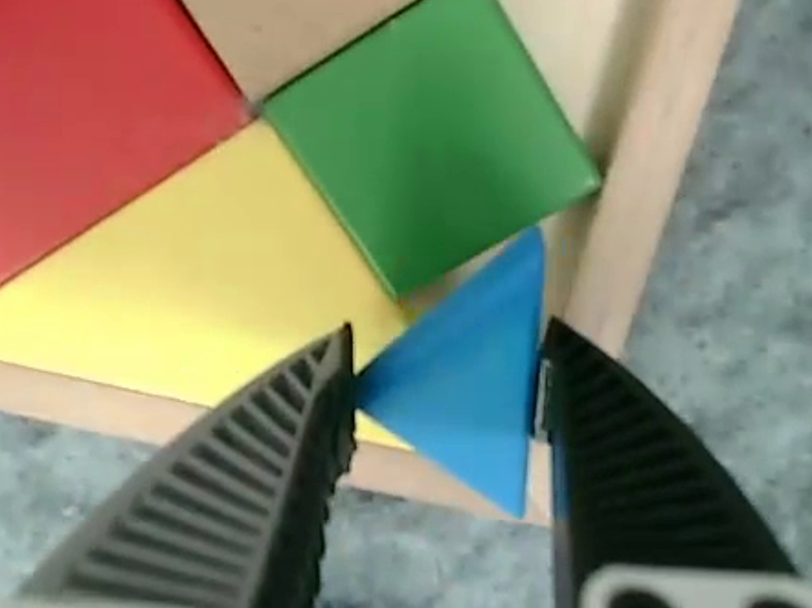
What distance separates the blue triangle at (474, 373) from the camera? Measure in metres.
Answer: 0.113 metres
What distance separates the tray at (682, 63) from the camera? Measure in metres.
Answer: 0.113 metres
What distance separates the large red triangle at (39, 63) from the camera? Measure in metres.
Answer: 0.116 metres
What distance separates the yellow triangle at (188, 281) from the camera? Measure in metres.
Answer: 0.128 metres
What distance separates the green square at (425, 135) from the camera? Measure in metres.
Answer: 0.117 metres
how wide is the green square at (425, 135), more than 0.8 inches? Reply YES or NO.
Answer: YES
